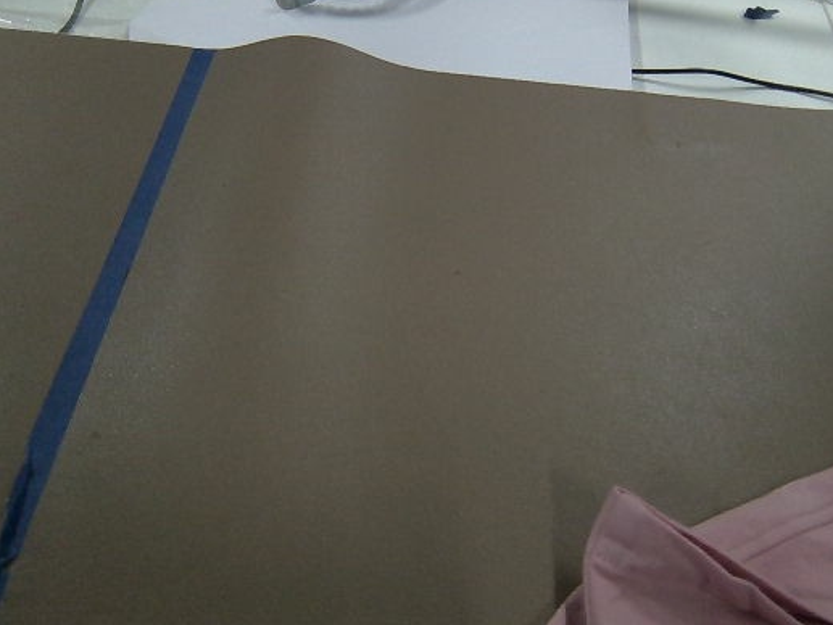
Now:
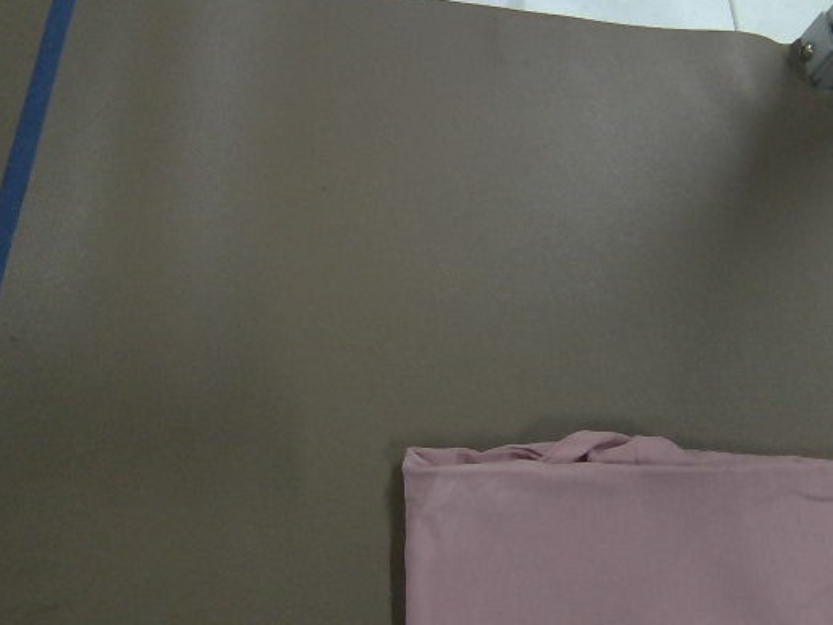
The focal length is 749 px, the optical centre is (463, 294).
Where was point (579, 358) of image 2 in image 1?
[786, 476]
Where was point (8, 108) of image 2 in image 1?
[120, 189]
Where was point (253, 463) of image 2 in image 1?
[374, 601]
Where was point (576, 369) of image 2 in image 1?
[784, 490]
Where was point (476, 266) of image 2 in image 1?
[642, 361]
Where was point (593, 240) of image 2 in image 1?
[783, 333]
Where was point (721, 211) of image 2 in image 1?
out of view
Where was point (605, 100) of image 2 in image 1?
[772, 181]
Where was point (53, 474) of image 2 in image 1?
[124, 606]
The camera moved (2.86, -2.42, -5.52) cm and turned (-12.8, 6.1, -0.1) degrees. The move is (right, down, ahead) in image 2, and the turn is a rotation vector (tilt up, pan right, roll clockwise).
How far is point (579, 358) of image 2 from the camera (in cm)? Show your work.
In image 1: (786, 476)
Lens distortion: small
Corrected for the turn = (786, 476) rotated by (12.8, -6.1, 0.1) degrees = (687, 302)
Shift in x = 687 − 579 = 108 px
Pixels from centre = 687 − 463 = 224 px
Depth = (focal length × move right − pixels from centre × move ahead) ÷ shift = (749 × 2.86 − 224 × (-5.52)) ÷ 108 = (2142.14 − (-1236.48)) ÷ 108 = 3378.62 ÷ 108 = 31.3 cm
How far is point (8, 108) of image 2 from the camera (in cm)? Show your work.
In image 1: (120, 189)
Lens distortion: small
Corrected for the turn = (120, 189) rotated by (12.8, -6.1, 0.1) degrees = (-7, -3)
Shift in y = -3 − 108 = -111 px
Pixels from centre = -3 − 294 = -297 px
Depth = (focal length × move down − pixels from centre × move ahead) ÷ shift = (749 × (-2.42) − (-297) × (-5.52)) ÷ (-111) = (-1812.58 − 1639.44) ÷ (-111) = -3452.02 ÷ (-111) = 31.1 cm
